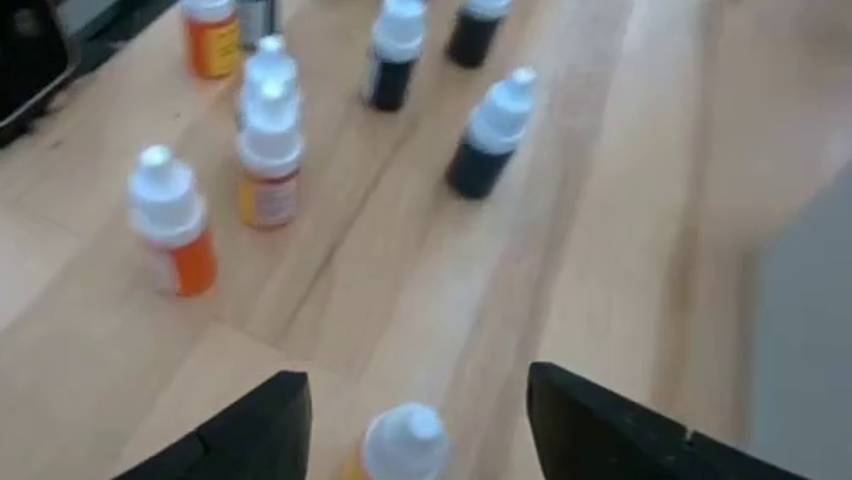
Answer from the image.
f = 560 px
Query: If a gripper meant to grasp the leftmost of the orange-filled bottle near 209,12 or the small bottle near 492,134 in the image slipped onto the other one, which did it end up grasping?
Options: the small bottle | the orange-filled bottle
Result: the small bottle
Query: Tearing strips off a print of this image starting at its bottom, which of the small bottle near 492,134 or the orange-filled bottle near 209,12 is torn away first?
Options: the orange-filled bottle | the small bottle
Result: the small bottle
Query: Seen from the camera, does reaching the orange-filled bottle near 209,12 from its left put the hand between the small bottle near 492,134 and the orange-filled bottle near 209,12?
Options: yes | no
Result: no
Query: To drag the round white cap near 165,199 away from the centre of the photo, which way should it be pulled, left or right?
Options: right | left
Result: left
